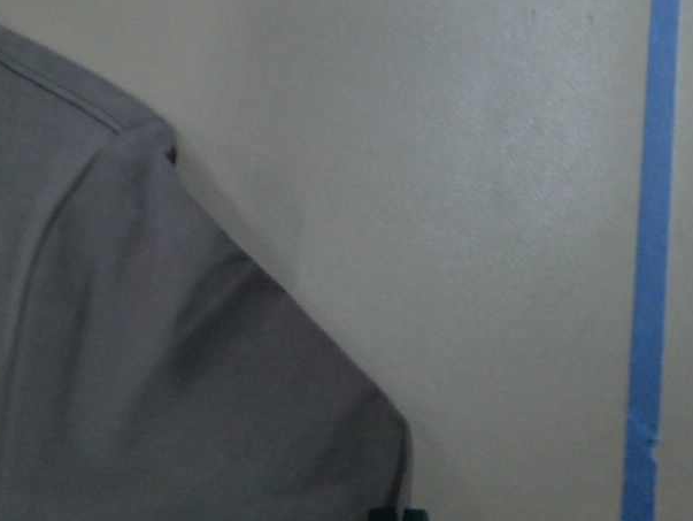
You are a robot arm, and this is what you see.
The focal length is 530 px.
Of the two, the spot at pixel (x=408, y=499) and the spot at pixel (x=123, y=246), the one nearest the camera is the spot at pixel (x=408, y=499).
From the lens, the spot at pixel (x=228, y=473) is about 0.179 m away.
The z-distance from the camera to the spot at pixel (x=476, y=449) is 0.173 m.
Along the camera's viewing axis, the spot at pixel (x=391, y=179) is 0.195 m out.
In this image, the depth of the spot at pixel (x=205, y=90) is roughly 0.209 m.
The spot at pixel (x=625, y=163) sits 0.188 m from the camera.
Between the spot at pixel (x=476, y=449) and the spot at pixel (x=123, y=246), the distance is 0.144 m.
